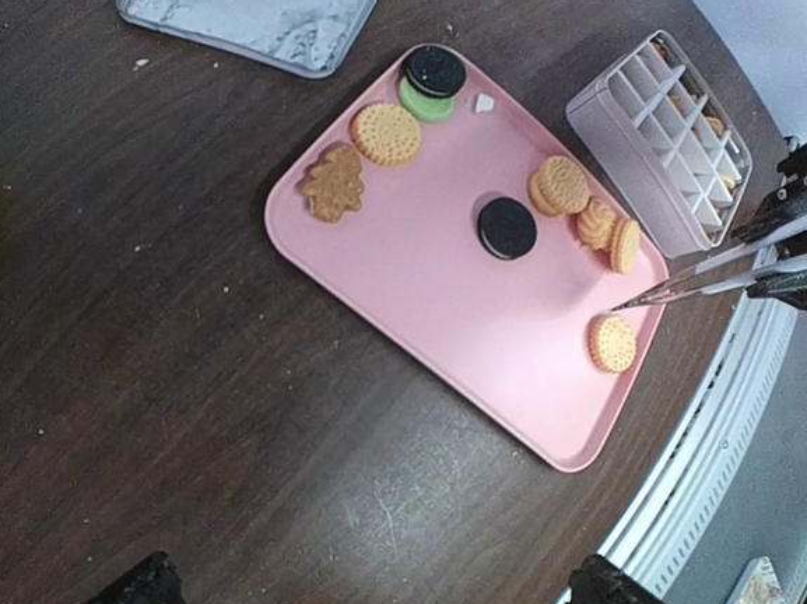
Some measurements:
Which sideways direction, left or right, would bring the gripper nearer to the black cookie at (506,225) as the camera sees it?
right
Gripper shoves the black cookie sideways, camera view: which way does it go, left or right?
right
